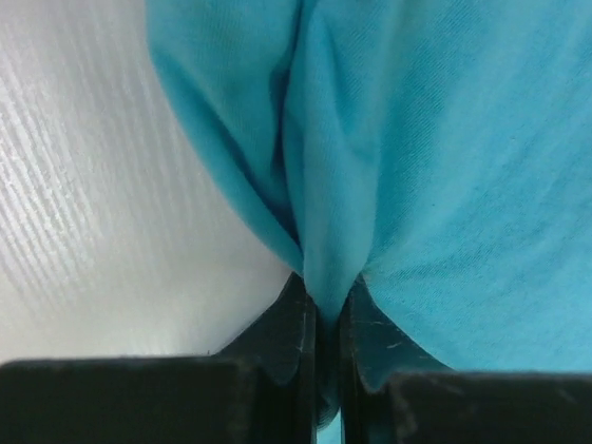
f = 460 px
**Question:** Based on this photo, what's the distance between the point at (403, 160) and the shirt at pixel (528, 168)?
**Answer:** 4.5 cm

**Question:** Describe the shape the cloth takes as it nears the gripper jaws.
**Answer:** The cloth narrows into a pinched, funnel-like shape toward the jaws.

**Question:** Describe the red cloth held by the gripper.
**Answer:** The cloth at the gripper is not red but blue-turquoise, and it is gathered into soft folds.

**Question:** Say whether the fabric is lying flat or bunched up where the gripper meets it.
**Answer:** The fabric is bunched up into folds where the gripper meets it.

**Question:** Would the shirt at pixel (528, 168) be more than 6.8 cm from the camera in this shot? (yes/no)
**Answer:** Yes

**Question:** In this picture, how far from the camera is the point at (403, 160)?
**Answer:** 12.6 cm

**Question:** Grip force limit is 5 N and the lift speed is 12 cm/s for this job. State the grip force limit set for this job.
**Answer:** 5 N

